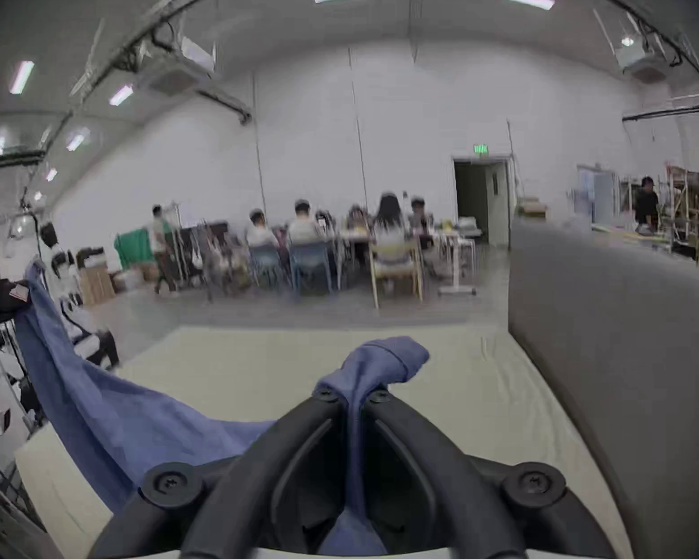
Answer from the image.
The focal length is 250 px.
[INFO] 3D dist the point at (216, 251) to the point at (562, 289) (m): 4.14
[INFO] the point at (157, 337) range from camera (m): 2.53
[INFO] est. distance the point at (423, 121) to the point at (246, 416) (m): 6.26
